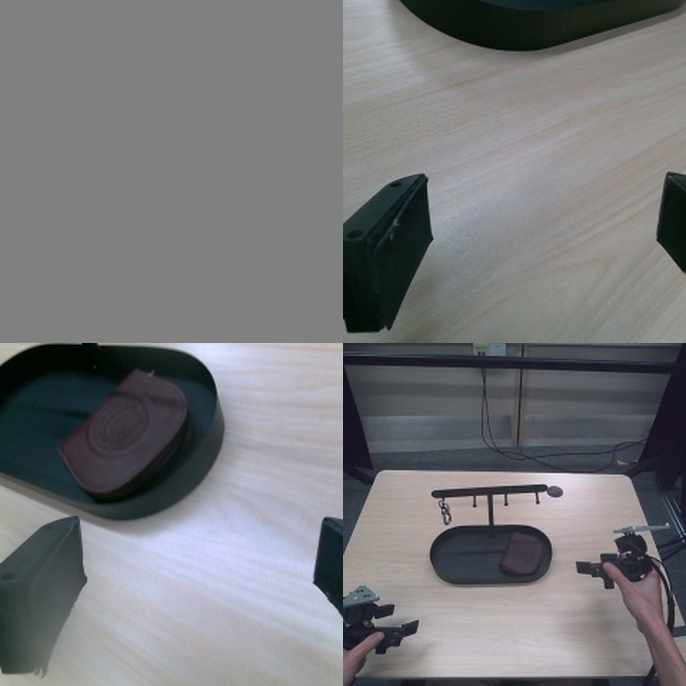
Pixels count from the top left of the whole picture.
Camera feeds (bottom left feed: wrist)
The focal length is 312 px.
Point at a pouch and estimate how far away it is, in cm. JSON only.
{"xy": [129, 432], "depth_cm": 23.7}
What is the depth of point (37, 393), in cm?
35.0
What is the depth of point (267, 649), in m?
0.173
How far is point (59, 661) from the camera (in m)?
0.211
